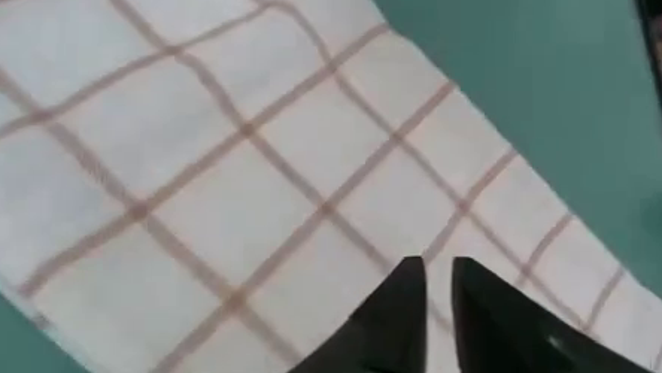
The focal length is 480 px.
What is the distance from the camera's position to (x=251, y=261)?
0.22 m

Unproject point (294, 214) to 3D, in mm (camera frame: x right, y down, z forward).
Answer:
(-17, 14, 241)

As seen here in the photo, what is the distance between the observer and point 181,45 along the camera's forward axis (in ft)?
0.81

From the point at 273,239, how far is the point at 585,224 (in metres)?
0.23

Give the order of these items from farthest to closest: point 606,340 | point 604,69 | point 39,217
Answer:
point 604,69 → point 606,340 → point 39,217

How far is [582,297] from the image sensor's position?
30.1 cm

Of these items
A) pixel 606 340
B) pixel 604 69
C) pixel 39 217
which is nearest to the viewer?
pixel 39 217

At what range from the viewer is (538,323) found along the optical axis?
69 mm

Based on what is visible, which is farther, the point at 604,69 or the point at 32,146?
the point at 604,69

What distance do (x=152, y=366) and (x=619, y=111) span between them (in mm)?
401

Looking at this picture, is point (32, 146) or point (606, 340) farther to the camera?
point (606, 340)

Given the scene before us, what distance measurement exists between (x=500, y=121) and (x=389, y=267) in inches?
5.65

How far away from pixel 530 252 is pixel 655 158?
19.5cm

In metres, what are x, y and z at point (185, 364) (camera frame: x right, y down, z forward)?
(-0.057, 0.071, 0.199)

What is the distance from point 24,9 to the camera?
224 millimetres

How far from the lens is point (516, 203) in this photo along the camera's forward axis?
0.31 meters

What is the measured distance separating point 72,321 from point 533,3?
15.40 inches

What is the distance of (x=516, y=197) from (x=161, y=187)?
215mm

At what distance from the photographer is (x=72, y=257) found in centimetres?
19.8

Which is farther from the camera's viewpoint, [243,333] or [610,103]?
[610,103]

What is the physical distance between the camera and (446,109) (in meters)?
0.31

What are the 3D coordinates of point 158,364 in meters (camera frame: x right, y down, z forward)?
(-0.066, 0.069, 0.195)

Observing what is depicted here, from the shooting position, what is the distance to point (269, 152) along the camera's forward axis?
0.25 metres
